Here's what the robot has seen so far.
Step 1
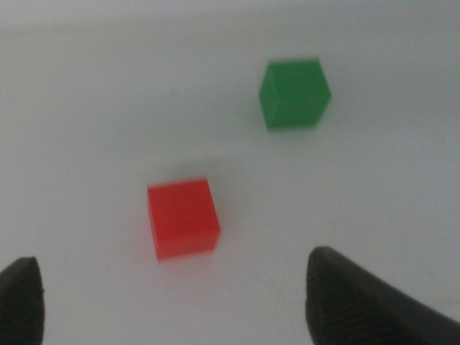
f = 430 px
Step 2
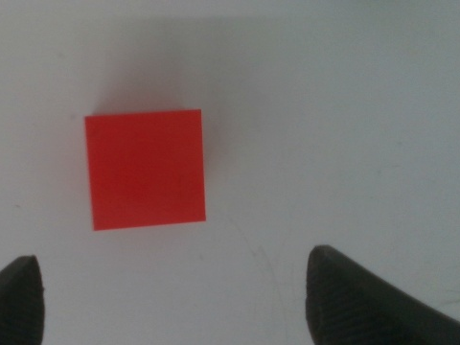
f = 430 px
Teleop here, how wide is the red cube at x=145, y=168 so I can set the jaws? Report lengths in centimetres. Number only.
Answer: 4.8
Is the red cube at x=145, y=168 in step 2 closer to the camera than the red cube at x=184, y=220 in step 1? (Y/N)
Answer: Y
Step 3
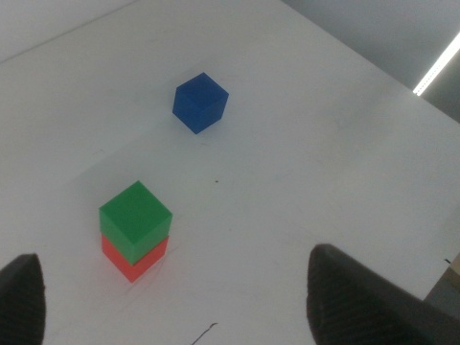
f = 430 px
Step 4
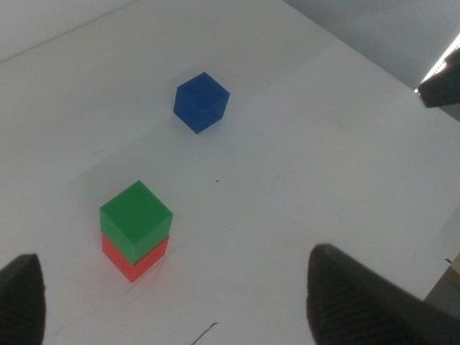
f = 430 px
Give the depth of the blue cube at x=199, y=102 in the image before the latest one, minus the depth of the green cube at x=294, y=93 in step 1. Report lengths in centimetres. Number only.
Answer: 16.5
